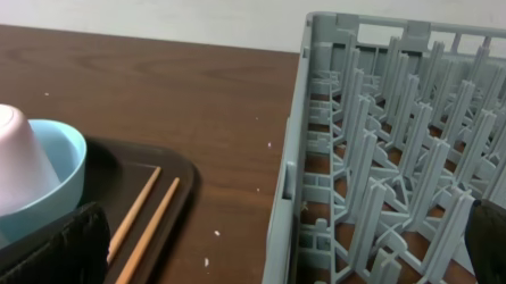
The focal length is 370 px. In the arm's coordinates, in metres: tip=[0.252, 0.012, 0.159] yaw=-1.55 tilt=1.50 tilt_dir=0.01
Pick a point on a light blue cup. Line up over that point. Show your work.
Light blue cup: at (60, 139)
Going straight down, the gripper lands: below the image
Error right in the image: about -0.184 m
Error up in the image: about 0.194 m
Image right, in the arm's axes = (cos(yaw), sin(yaw)) = (cos(-1.55), sin(-1.55)) = (0.021, -1.000)
Image up, in the arm's axes = (-sin(yaw), cos(yaw)) = (1.000, 0.021)
Move = error right * image right + error up * image up = -0.184 * (0.021, -1.000) + 0.194 * (1.000, 0.021) = (0.190, 0.188) m
Target = tip + move = (0.252, 0.012) + (0.190, 0.188) = (0.442, 0.200) m
Distance to move = sqrt(0.190^2 + 0.188^2) = 0.267 m
Lined up before moving (within 0.02 m)? 0.267 >= 0.02, so no
